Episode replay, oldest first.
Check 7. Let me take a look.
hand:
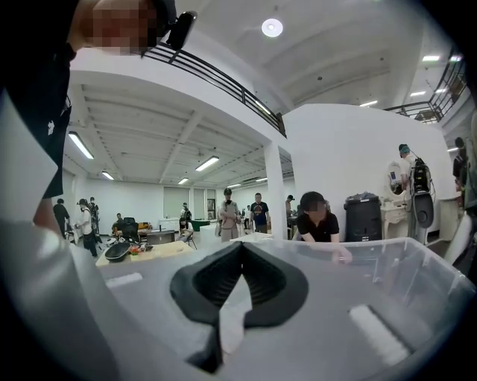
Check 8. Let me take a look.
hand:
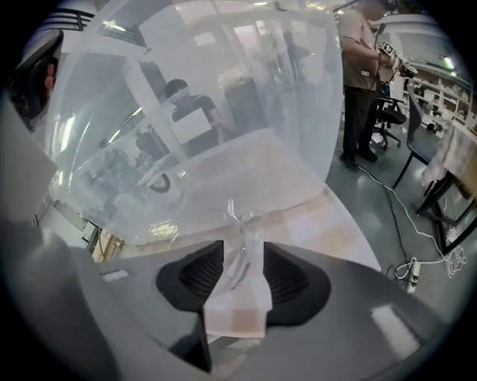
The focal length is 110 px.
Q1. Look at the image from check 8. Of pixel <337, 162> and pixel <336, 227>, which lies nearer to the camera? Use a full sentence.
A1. In the depth comparison of pixel <337, 162> and pixel <336, 227>, the closer one is pixel <336, 227>.

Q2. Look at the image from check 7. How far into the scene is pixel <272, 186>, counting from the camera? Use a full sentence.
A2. The range from the camera to pixel <272, 186> is 2.13 m.

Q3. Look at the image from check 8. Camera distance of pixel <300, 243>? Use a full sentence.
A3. From where the picture was taken, pixel <300, 243> is about 0.15 m away.

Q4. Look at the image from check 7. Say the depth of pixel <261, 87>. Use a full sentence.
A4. Seen from the camera, pixel <261, 87> lies at a depth of 3.17 m.

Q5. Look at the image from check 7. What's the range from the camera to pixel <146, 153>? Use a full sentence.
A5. The camera depth at pixel <146, 153> is 2.45 m.

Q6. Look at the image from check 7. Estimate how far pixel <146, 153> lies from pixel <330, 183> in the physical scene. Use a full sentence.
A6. The distance from pixel <330, 183> to pixel <146, 153> is 4.64 m.

